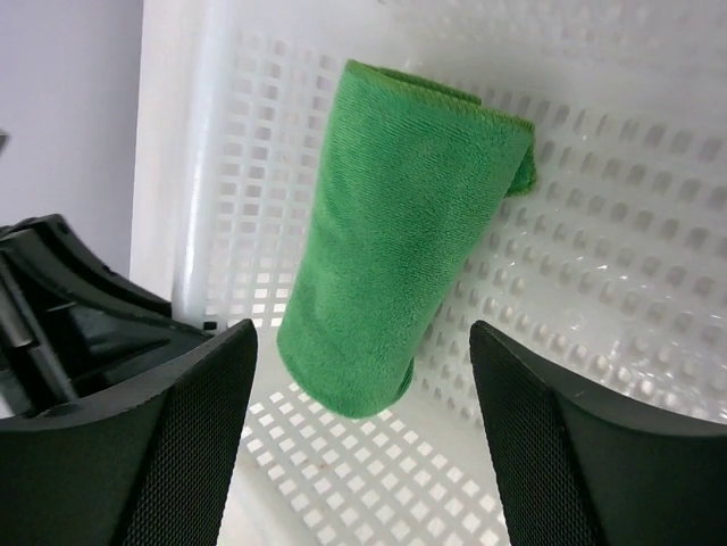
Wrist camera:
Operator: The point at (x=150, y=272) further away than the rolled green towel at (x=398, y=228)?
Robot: yes
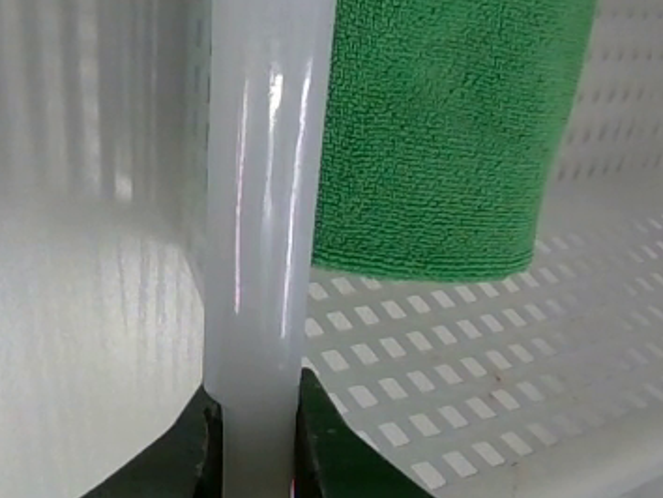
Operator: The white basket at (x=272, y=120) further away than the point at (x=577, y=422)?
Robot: no
